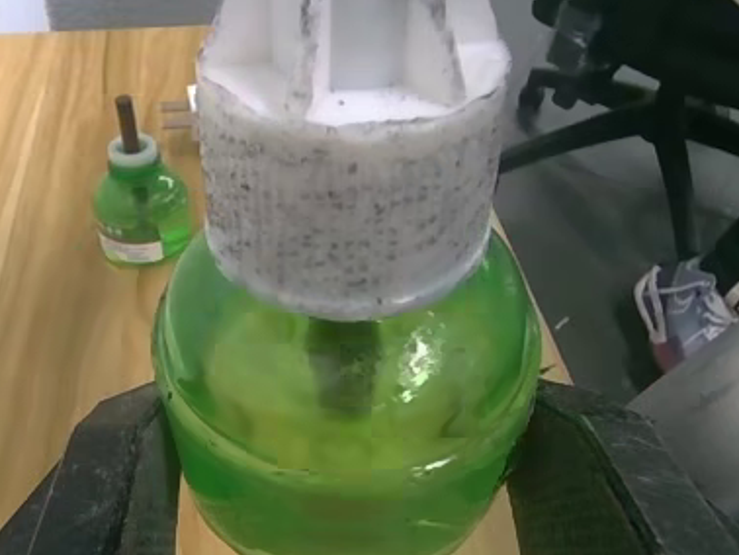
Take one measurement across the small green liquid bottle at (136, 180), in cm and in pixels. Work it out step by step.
True size ~ 3.2 cm
Endpoints: (99, 188), (172, 173)
Size in pixels = sqrt((172 - 99)**2 + (188 - 173)**2) = 75 px
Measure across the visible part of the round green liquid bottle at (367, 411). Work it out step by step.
True size ~ 3.8 cm
Endpoints: (169, 411), (528, 411)
Size in pixels = 528 - 169 = 359 px
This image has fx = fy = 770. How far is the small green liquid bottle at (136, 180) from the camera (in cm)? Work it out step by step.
Distance = focal length * true size / size in pixels = 770 * 3.2 / 75 = 32.9 cm
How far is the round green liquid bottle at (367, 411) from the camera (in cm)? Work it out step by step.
Distance = focal length * true size / size in pixels = 770 * 3.8 / 359 = 8.2 cm
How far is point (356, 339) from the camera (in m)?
0.07
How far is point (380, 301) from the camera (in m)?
0.07
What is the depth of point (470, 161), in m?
0.06
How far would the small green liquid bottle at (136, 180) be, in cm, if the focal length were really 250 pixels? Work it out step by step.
Distance = focal length * true size / size in pixels = 250 * 3.2 / 75 = 10.7 cm
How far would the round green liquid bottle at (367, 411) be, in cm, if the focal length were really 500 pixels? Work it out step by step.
Distance = focal length * true size / size in pixels = 500 * 3.8 / 359 = 5.3 cm
